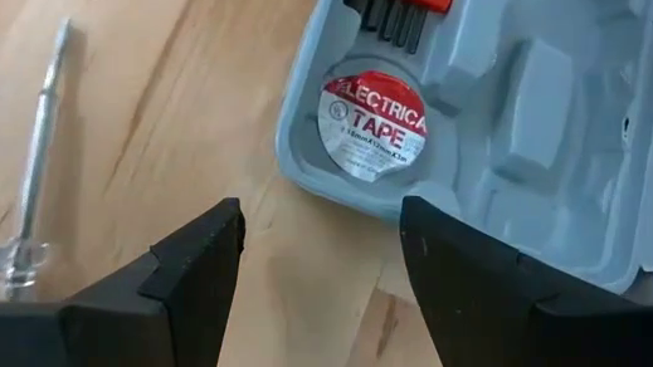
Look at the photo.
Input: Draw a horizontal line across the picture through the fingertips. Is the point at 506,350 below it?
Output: yes
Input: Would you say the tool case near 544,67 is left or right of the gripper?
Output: right
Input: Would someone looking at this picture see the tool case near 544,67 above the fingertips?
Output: yes
